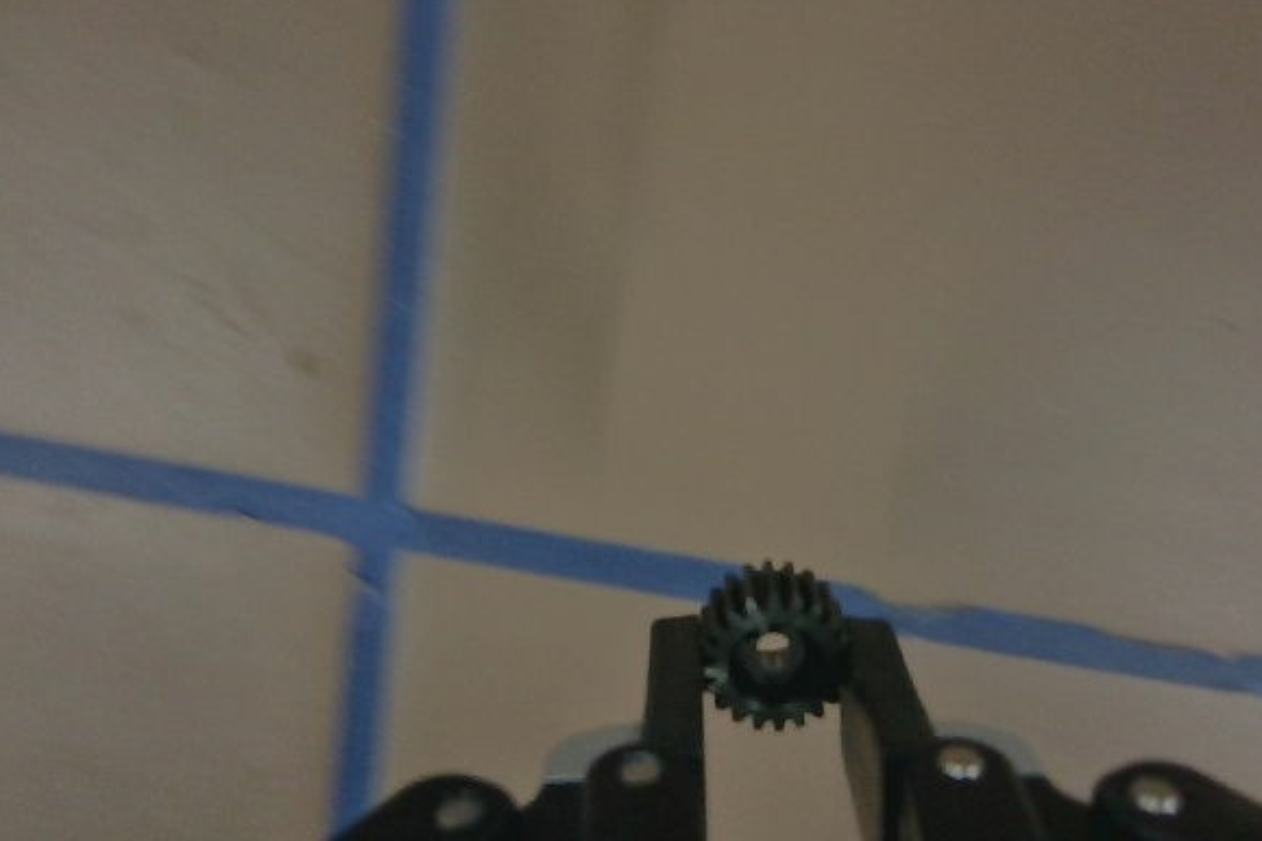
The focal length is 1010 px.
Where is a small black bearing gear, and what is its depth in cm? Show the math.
Location: (774, 650)
Opposite edges: (774, 569), (774, 726)
Apparent span = 726 - 569 = 157 px
True span ≈ 2.3 cm
Depth = focal length · true span / apparent span = 1010 · 2.3 / 157 = 14.8 cm
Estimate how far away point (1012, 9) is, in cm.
20.2
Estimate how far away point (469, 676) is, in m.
0.23
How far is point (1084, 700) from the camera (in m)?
0.23
